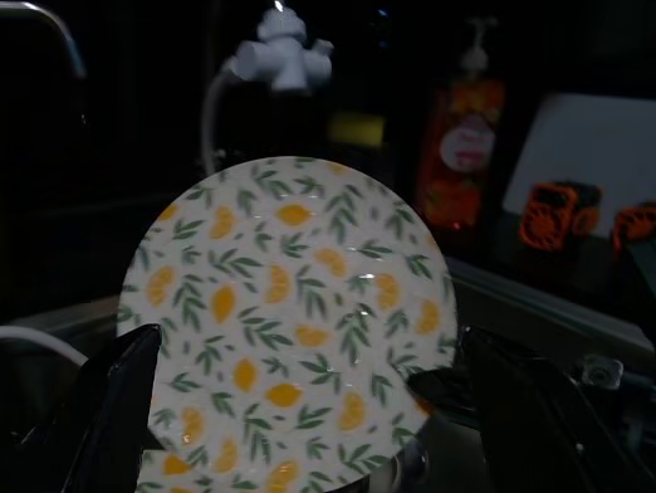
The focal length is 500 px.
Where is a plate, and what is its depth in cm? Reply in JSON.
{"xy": [294, 283], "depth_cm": 27.3}
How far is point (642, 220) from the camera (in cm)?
54.5
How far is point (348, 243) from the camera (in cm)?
27.8
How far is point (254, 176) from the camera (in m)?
0.282
